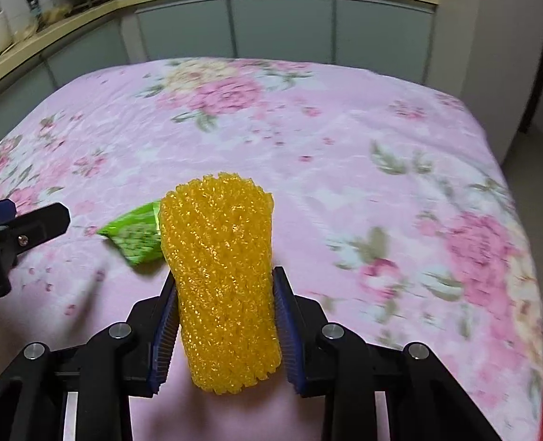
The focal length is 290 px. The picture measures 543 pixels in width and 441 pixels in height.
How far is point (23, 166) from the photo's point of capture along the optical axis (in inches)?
9.64

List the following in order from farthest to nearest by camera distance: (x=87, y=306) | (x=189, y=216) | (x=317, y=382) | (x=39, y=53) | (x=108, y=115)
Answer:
(x=39, y=53) → (x=108, y=115) → (x=87, y=306) → (x=189, y=216) → (x=317, y=382)

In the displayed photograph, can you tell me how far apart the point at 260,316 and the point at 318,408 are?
2.75 inches

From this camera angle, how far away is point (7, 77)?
408mm

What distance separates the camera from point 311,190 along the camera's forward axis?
21.4 centimetres

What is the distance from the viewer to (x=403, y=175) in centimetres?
22.1

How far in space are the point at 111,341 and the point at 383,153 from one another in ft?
0.79

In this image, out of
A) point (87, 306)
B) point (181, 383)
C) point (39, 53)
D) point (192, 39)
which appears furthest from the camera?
point (192, 39)

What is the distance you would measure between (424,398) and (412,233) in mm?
149

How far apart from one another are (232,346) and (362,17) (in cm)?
105.9

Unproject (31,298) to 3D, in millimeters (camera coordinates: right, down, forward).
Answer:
(-171, 61, 153)

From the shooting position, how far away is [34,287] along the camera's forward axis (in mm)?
159

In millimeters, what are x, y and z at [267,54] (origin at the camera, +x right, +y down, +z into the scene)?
(5, -595, 934)

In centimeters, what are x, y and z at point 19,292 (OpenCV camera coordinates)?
(-18.7, 5.9, 15.4)

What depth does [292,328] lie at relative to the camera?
81 millimetres

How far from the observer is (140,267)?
176mm

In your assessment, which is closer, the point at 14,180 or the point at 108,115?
the point at 14,180

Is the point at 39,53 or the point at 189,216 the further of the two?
the point at 39,53

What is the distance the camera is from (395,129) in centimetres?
26.1

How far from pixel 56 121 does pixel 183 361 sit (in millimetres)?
353

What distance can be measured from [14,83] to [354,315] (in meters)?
0.81

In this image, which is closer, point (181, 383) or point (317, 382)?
point (317, 382)

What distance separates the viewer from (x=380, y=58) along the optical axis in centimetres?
89.6
